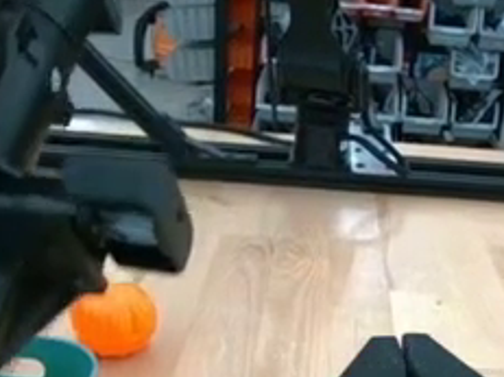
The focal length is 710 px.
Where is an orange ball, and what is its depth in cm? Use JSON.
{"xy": [114, 314], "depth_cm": 43.2}
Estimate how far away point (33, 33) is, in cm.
26.1
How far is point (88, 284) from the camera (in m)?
0.253
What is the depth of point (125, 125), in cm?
80.8
